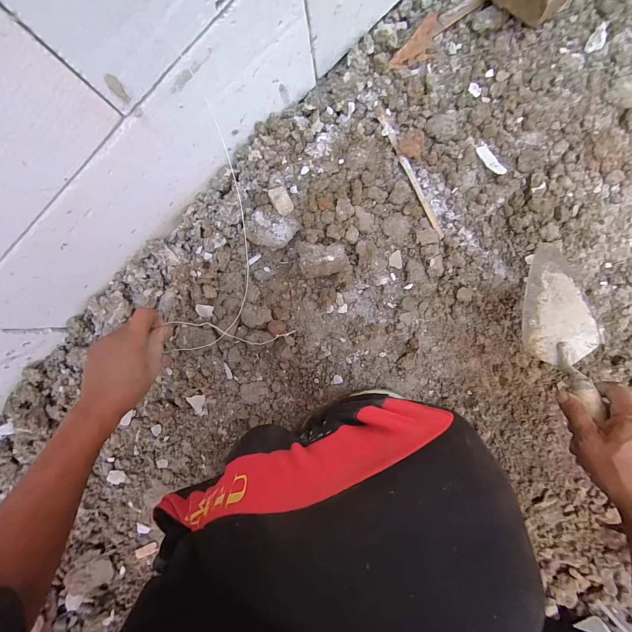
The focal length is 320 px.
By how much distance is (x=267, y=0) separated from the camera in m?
0.349

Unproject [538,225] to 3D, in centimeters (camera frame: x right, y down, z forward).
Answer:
(35.1, -14.2, 51.9)

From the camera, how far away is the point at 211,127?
0.421 metres

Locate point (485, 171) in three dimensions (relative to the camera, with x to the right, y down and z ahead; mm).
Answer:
(279, -238, 540)

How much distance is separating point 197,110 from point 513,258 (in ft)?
1.705

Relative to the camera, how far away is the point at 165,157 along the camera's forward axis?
406 millimetres

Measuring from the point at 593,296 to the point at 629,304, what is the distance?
2.21 inches

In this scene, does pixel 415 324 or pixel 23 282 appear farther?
pixel 415 324

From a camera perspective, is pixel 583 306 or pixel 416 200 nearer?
pixel 583 306

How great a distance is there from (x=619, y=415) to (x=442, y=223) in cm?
34.8

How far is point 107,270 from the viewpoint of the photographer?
1.619 feet

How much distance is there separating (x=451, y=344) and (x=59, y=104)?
0.591 m

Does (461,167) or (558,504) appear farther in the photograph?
(558,504)

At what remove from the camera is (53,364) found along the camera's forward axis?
1.767 ft

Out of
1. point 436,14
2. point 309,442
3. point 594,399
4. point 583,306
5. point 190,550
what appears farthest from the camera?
point 436,14

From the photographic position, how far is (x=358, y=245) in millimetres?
534

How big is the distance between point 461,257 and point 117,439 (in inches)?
27.09

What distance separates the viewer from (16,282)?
1.272 ft

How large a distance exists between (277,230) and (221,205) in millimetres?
100

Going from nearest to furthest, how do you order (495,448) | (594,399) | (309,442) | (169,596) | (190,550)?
(309,442) → (169,596) → (190,550) → (594,399) → (495,448)

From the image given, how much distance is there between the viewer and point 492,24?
50.4 cm

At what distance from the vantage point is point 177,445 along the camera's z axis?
0.567 meters

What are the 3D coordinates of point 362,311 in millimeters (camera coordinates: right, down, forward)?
(81, -6, 554)
